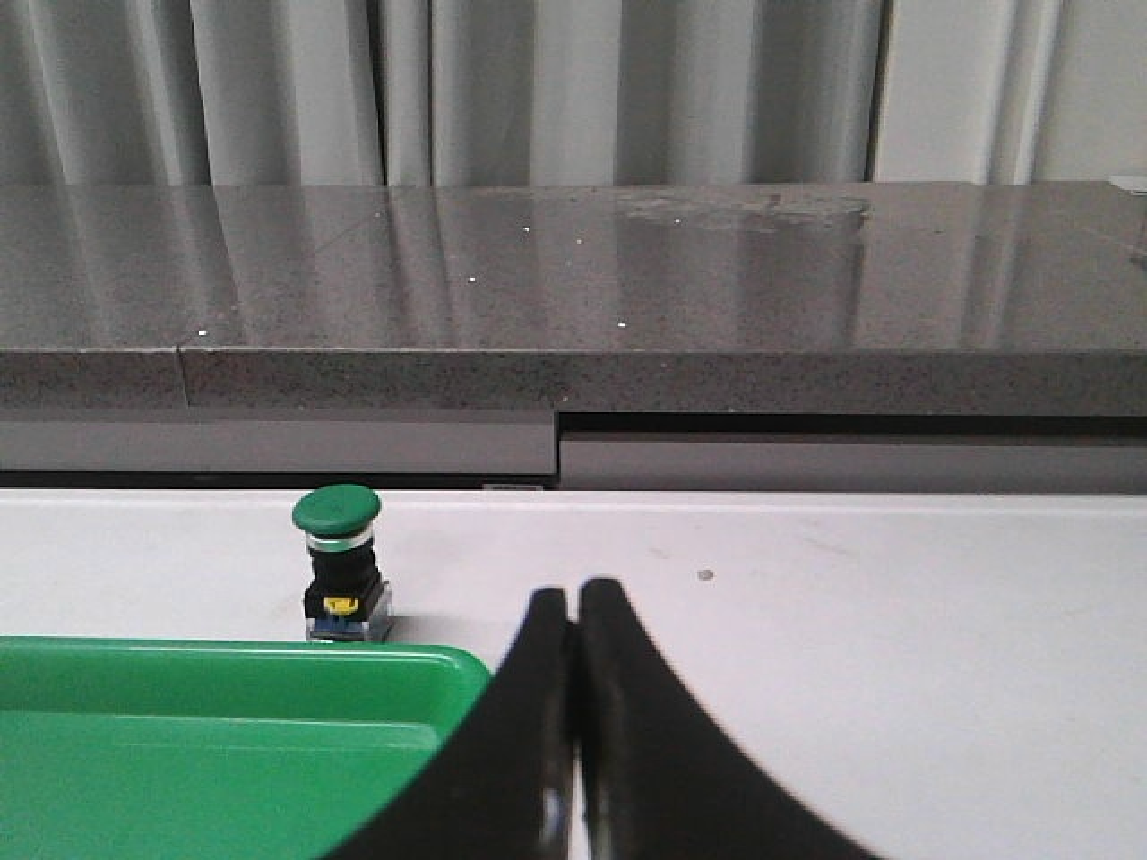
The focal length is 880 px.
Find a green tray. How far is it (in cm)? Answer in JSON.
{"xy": [149, 751], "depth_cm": 36.2}
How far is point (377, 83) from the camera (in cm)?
98.1
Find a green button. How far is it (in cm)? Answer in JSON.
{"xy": [341, 509], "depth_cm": 38.9}
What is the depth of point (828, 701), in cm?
38.5
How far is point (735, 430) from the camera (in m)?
0.552
